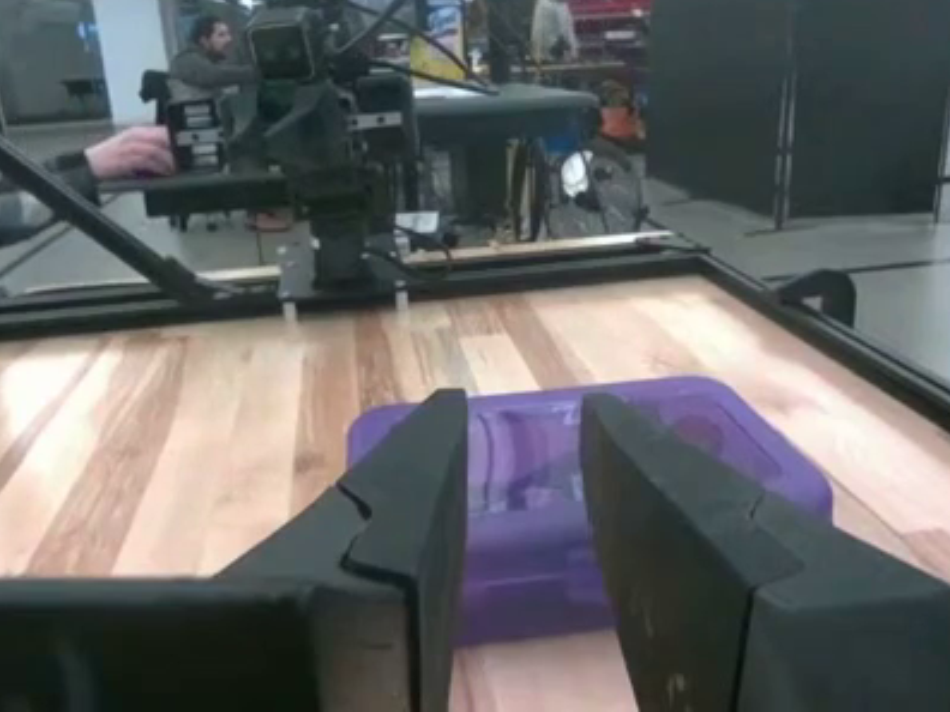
Operator: Which way should you move, and how far in each direction, so you point directly at the purple box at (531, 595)?
Robot: Right 2.2cm and down 18.8cm
Operator: What's the approach-axis offset to the purple box from the fingertips?
Robot: 17.2cm
